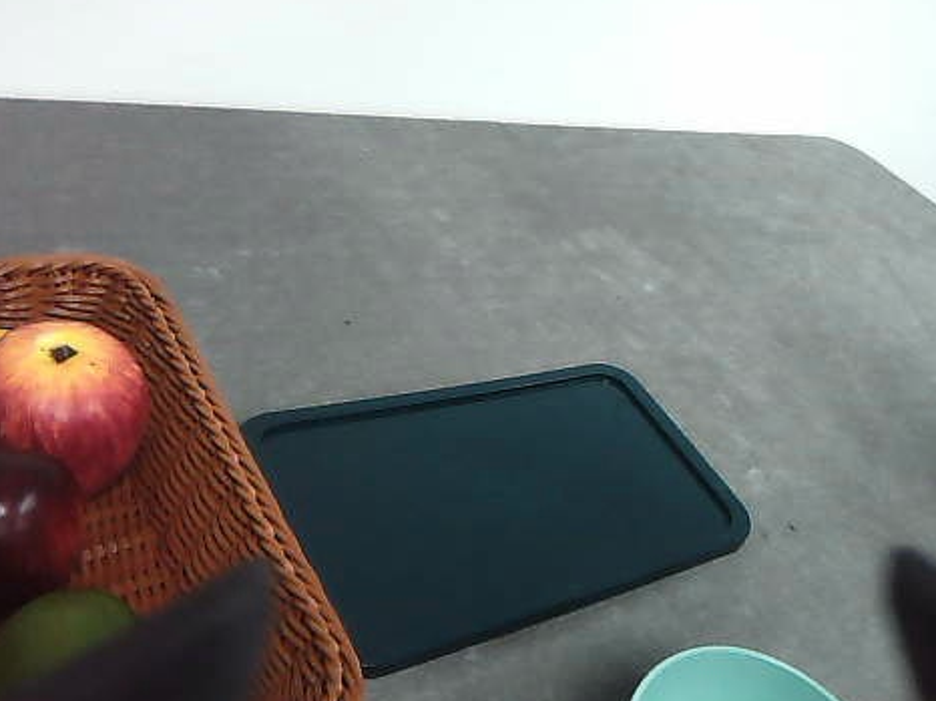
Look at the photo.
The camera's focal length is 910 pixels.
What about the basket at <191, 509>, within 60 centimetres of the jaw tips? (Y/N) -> Y
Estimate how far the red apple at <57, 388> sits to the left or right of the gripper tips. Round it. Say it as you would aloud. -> twenty-one centimetres left
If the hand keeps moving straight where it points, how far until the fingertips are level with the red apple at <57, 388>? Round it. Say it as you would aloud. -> twenty-four centimetres
